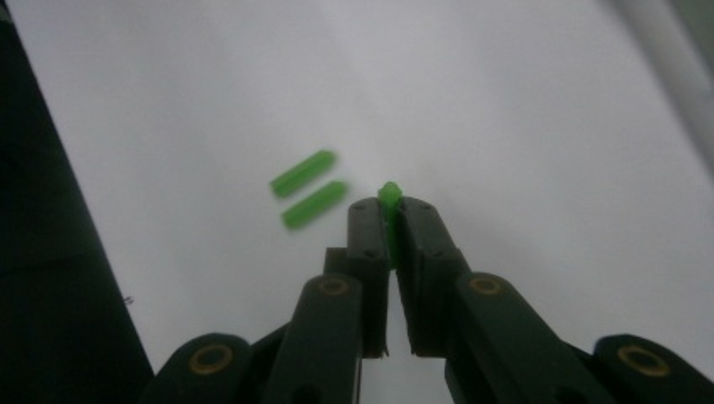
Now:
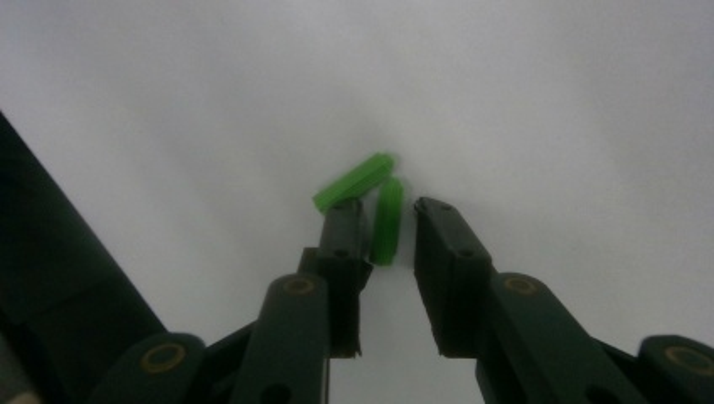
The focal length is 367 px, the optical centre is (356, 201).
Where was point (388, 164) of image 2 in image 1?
[330, 159]
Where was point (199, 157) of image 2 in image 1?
[187, 138]
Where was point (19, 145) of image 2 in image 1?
[48, 114]
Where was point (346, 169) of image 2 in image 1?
[297, 159]
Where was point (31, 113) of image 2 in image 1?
[67, 91]
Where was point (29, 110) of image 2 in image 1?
[67, 89]
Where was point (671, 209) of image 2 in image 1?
[542, 217]
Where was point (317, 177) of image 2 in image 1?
[274, 163]
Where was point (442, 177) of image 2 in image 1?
[369, 173]
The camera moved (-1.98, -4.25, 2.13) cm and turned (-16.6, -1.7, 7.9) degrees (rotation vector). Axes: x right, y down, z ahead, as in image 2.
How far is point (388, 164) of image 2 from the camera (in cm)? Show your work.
In image 1: (330, 159)
Lens distortion: small
With the camera's turn undone = (330, 159) rotated by (16.6, 1.7, -7.9) degrees = (326, 48)
Parallax in y = 48 - 164 = -116 px
Pixels from centre = 48 - 201 = -153 px
Depth = (focal length * move down - pixels from centre * move ahead) / parallax = (367 * (-4.25) - (-153) * 2.13) / (-116) = (-1559.75 - (-325.89)) / (-116) = -1233.86 / (-116) = 10.6 cm
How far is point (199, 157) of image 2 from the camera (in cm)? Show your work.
In image 1: (187, 138)
Lens distortion: small
With the camera's turn undone = (187, 138) rotated by (16.6, 1.7, -7.9) degrees = (171, 48)
Parallax in y = 48 - 157 = -109 px
Pixels from centre = 48 - 201 = -153 px
Depth = (focal length * move down - pixels from centre * move ahead) / parallax = (367 * (-4.25) - (-153) * 2.13) / (-109) = (-1559.75 - (-325.89)) / (-109) = -1233.86 / (-109) = 11.3 cm
